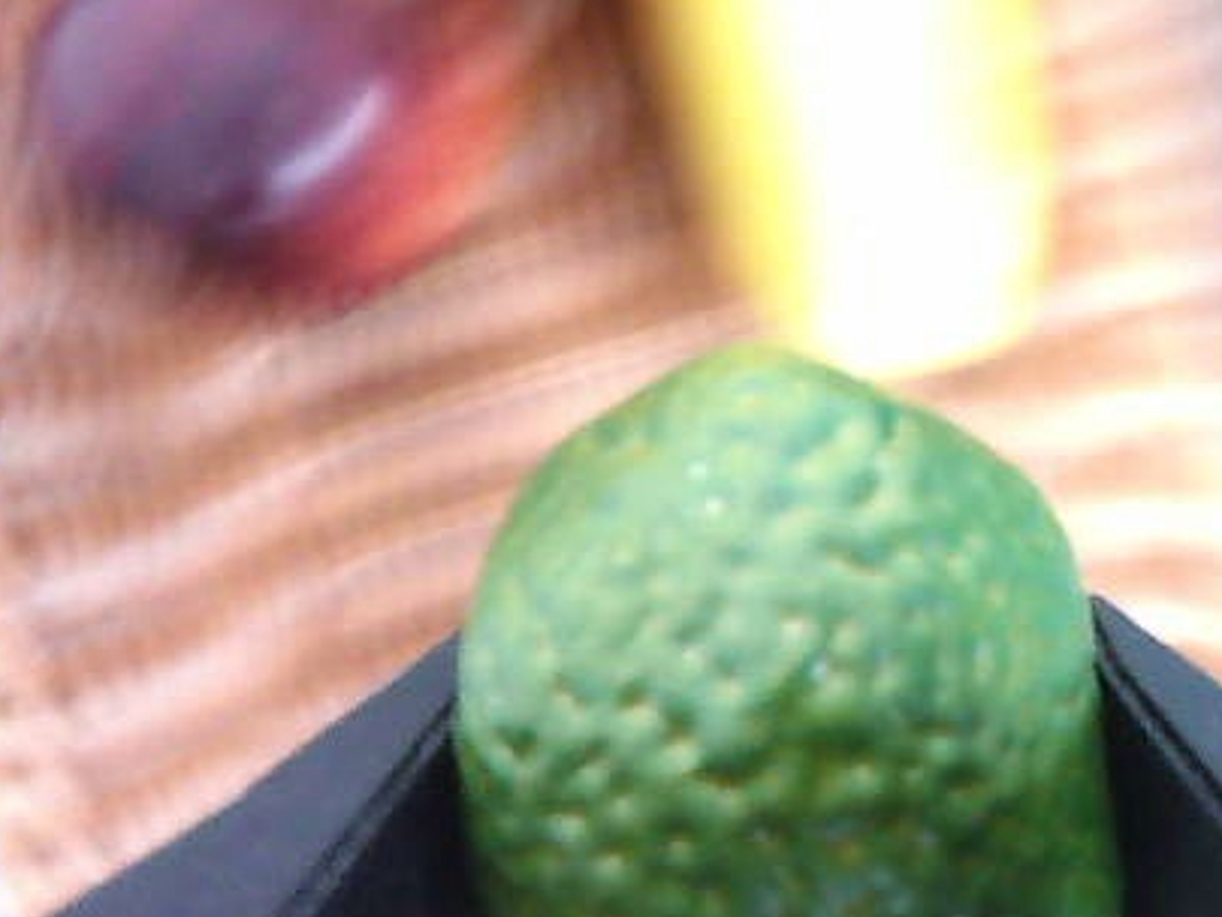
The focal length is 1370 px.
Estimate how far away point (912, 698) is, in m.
0.088
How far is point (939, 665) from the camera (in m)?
0.089
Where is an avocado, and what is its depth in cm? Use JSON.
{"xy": [786, 707], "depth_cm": 8.6}
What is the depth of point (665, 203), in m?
0.264
